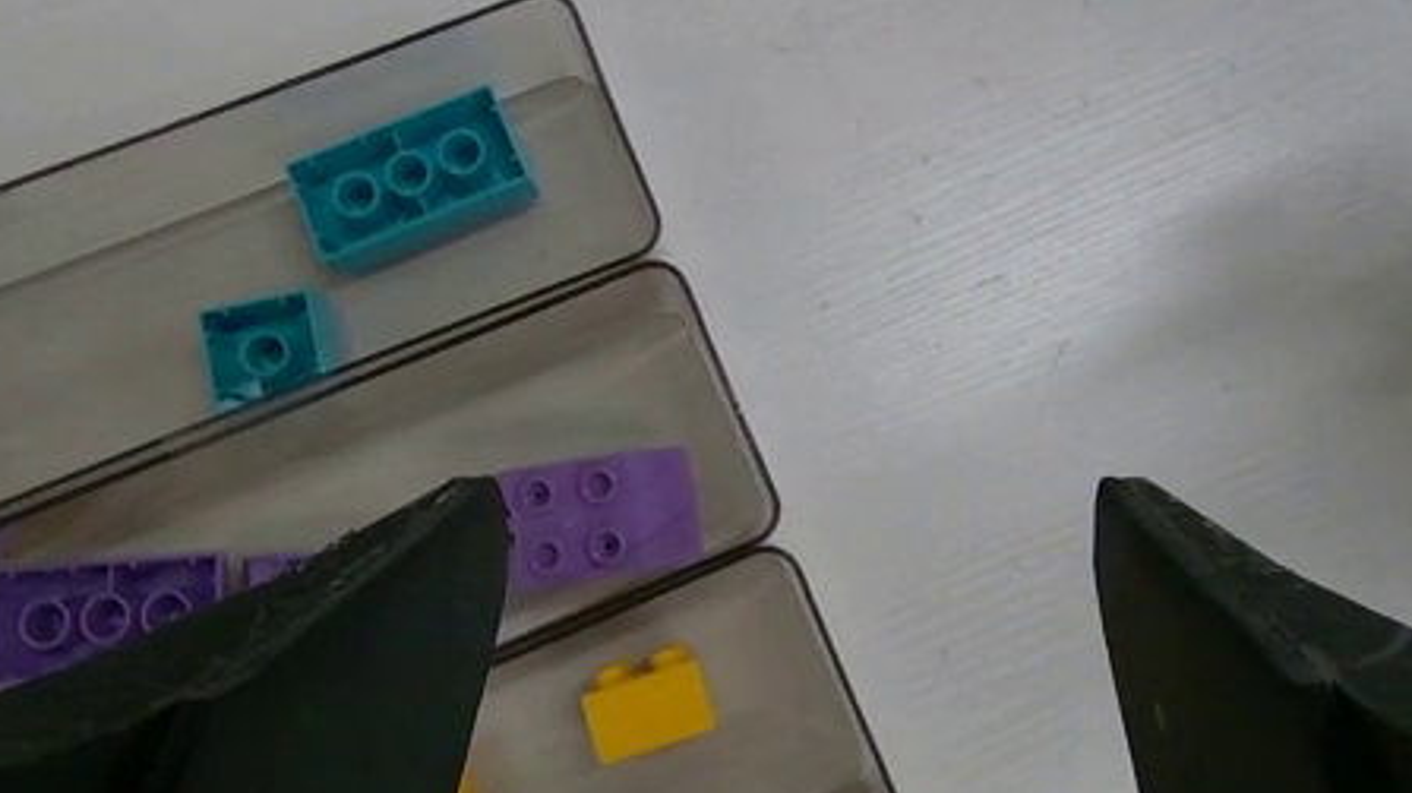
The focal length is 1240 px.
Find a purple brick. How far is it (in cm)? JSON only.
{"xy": [601, 516], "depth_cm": 32.8}
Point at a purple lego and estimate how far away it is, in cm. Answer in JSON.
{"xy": [48, 617], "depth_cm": 33.0}
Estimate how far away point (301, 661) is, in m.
0.10
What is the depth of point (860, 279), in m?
0.38
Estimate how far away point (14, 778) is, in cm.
6.3
